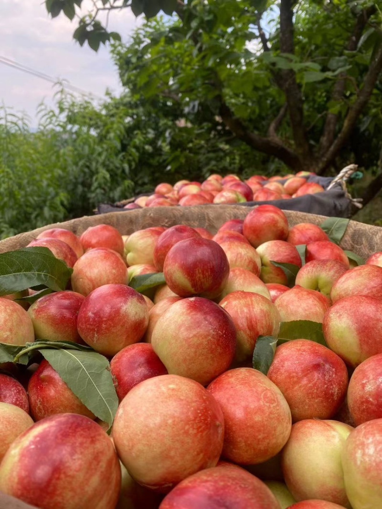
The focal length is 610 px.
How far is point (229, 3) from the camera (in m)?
1.224
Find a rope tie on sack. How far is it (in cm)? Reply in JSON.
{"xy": [343, 183], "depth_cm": 112.7}
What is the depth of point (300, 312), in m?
0.695
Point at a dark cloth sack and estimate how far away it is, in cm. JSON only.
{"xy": [303, 203], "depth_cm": 105.3}
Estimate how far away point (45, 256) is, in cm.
70.2
